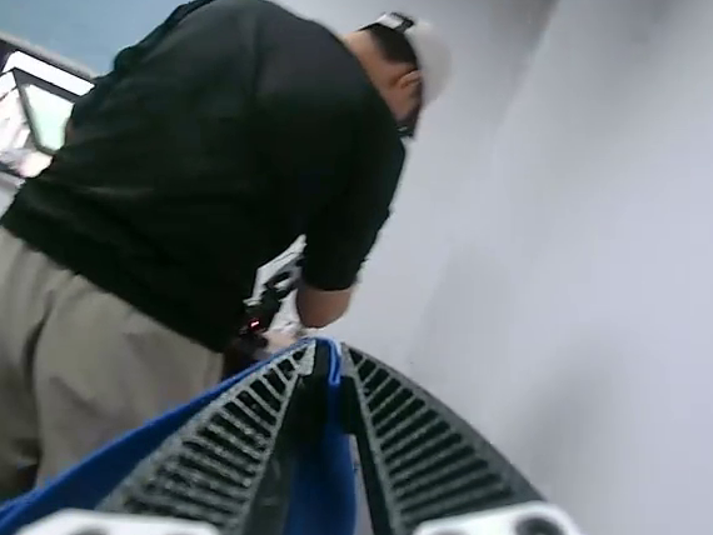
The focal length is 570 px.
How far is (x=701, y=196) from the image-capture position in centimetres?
76.7

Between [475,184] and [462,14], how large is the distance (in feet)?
2.007

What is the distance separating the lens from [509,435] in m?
1.012

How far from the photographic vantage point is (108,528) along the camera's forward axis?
74 millimetres

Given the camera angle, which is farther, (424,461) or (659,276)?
(659,276)

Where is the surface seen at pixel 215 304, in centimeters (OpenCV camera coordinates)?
(-17.0, 4.5, 69.2)

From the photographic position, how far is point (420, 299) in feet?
6.189

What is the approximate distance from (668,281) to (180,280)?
2.065 ft

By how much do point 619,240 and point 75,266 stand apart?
788 mm

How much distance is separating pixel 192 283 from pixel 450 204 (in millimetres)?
1360

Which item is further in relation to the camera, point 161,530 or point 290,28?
point 290,28

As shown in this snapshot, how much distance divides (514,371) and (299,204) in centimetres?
58.3

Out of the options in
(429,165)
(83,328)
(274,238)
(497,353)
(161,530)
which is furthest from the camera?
(429,165)

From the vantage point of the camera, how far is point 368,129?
0.728m

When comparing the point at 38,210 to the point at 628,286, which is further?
the point at 628,286

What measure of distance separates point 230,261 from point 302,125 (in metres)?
0.187

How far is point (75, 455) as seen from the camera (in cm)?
62.1

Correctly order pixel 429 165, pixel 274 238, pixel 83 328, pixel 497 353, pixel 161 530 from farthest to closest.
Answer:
pixel 429 165 > pixel 497 353 > pixel 274 238 > pixel 83 328 > pixel 161 530

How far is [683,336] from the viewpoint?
2.276 feet

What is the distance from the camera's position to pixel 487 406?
1139 mm

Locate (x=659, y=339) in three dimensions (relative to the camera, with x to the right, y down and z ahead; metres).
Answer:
(0.390, 0.092, 0.733)

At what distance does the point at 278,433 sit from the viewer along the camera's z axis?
10.0 centimetres

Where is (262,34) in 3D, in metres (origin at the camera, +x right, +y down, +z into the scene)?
(-0.116, -0.288, 0.698)
